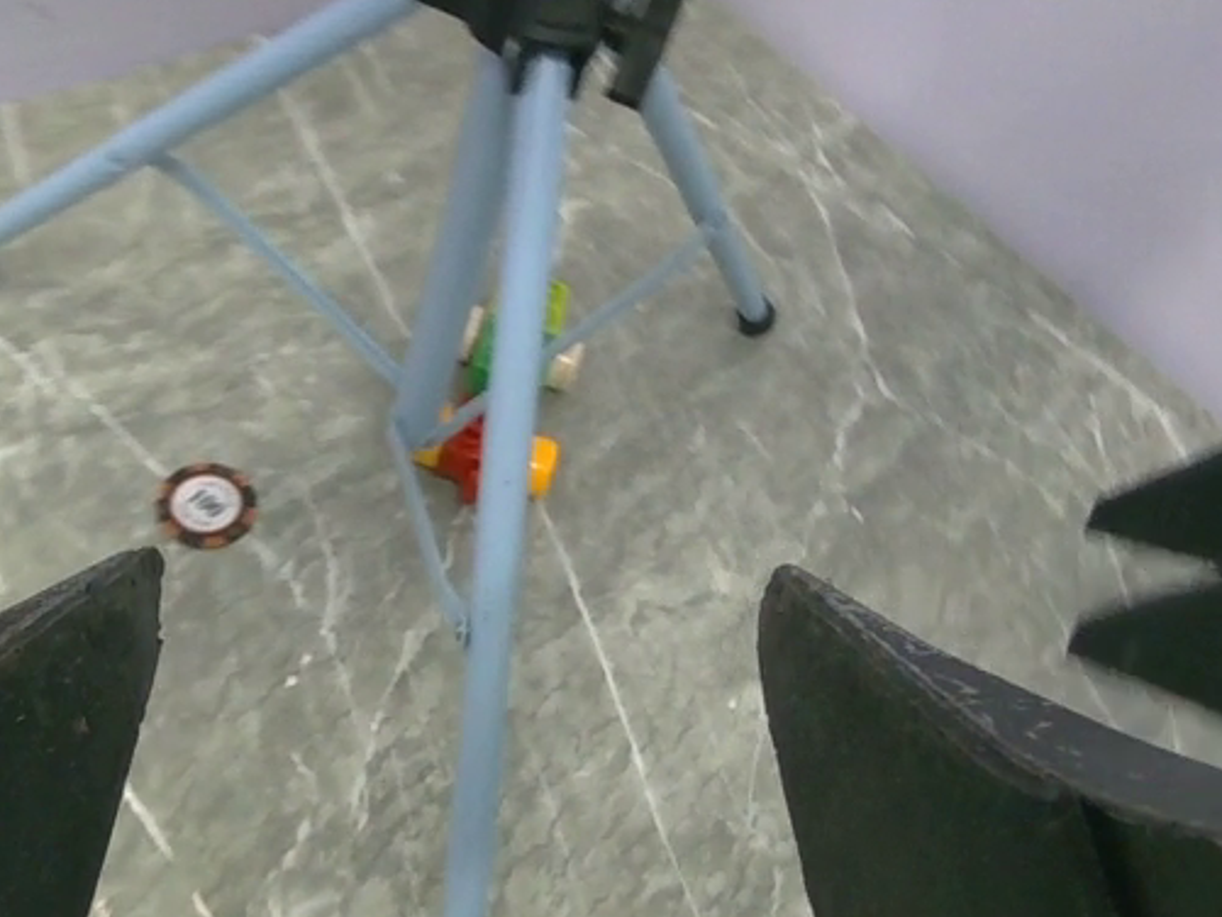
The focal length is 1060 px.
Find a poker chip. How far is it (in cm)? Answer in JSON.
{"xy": [203, 493], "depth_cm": 43.3}
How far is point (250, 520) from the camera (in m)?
0.432
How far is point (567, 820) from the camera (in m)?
0.394
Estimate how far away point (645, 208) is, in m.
0.603
